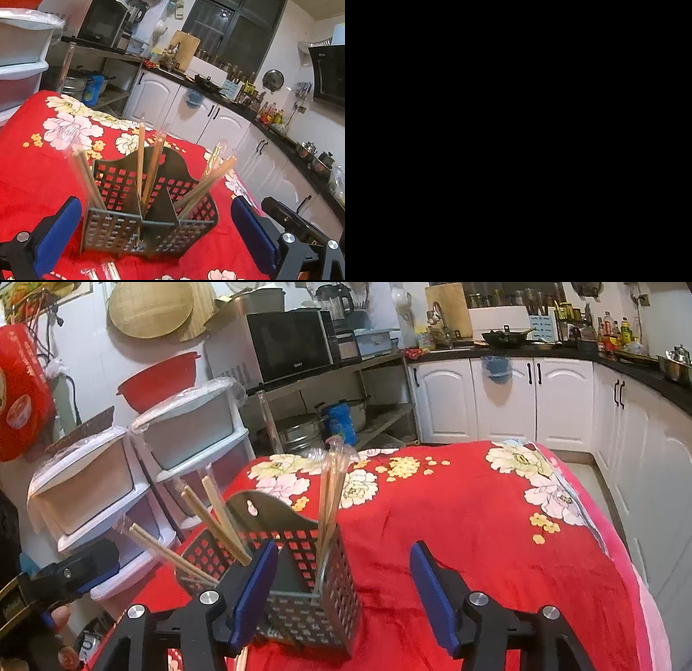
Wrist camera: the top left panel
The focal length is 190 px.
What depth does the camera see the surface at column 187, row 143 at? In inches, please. approx. 27.1 in
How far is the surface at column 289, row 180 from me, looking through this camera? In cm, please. approx. 94.8 cm
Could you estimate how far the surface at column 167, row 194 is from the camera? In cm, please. approx. 25.6 cm
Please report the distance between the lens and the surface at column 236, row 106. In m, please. approx. 1.829 m
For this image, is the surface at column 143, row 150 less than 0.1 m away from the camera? nope
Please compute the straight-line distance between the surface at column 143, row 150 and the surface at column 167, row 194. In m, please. approx. 0.077 m
